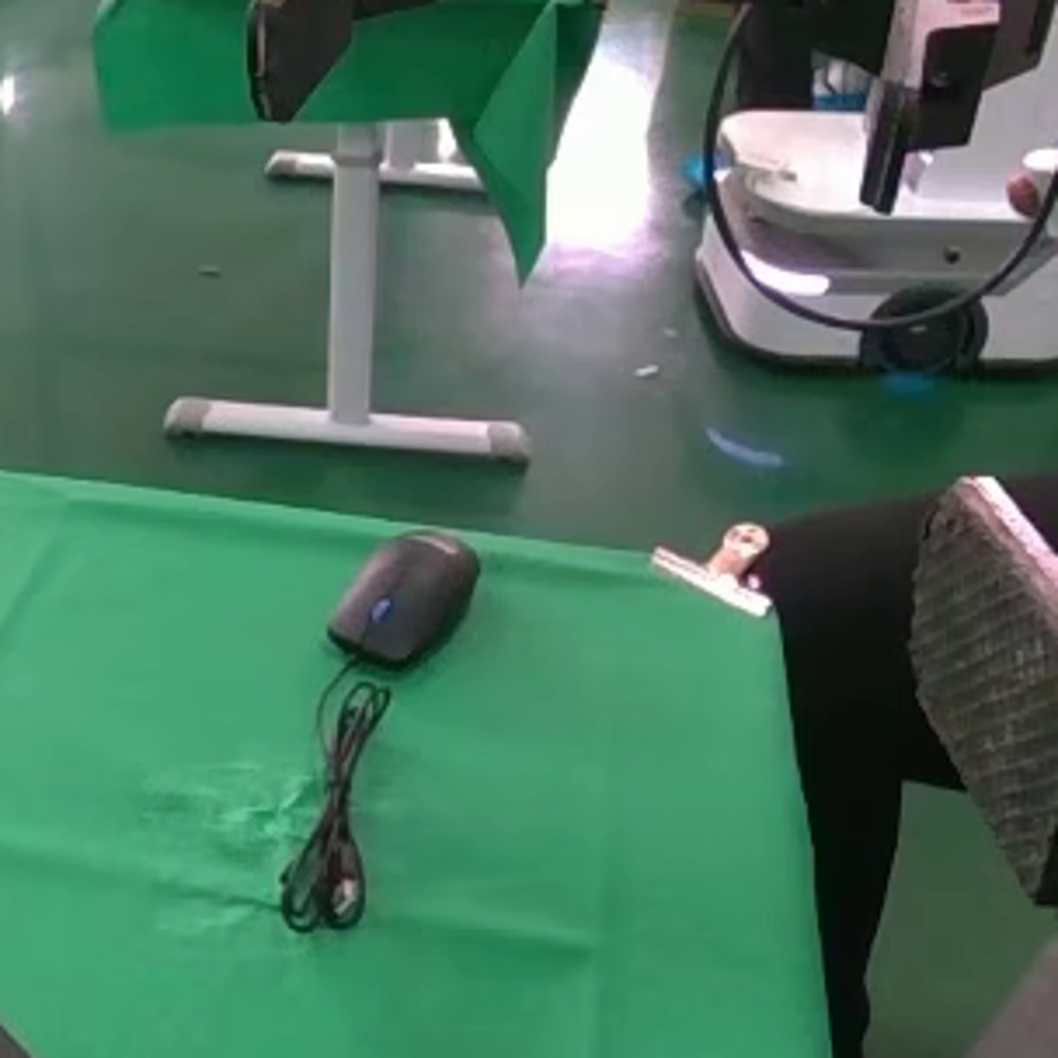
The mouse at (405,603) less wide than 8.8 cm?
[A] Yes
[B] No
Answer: A
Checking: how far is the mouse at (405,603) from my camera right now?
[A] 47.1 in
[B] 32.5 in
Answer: B
